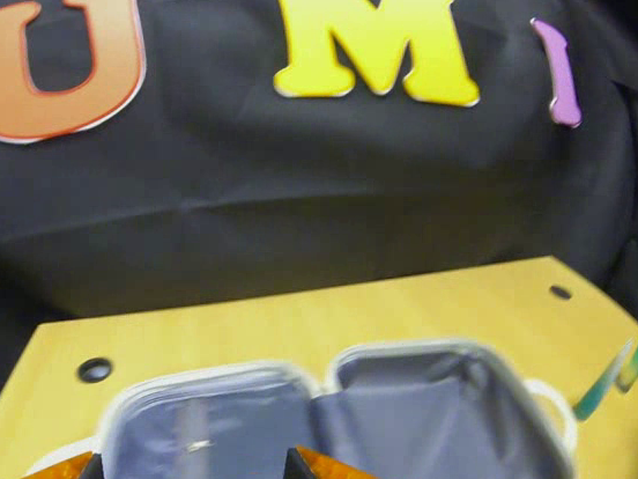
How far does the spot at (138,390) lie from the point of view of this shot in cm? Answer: 25.7 centimeters
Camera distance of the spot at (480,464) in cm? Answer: 27.7 centimeters
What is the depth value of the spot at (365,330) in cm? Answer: 49.3 centimeters
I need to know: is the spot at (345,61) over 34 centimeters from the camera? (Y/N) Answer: Y
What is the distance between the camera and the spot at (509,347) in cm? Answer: 46.6 centimeters
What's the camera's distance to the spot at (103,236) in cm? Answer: 43.6 centimeters
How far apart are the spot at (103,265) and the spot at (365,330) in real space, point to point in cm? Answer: 38.5 centimeters
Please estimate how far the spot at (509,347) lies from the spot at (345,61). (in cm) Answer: 49.9 centimeters
